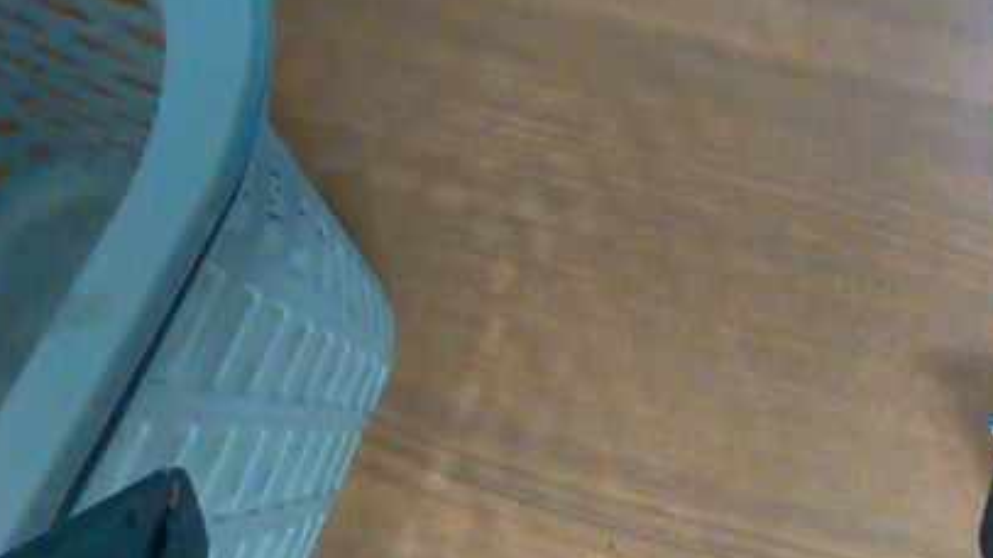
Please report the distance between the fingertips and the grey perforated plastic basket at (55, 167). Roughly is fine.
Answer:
43 cm.
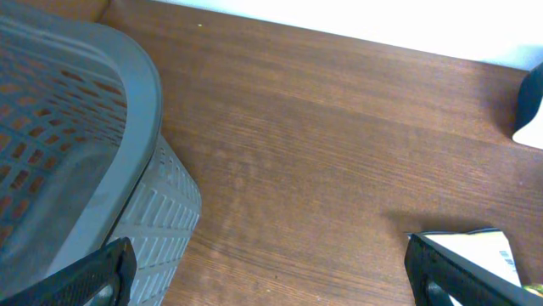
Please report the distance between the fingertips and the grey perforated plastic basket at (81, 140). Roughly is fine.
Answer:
43 cm.
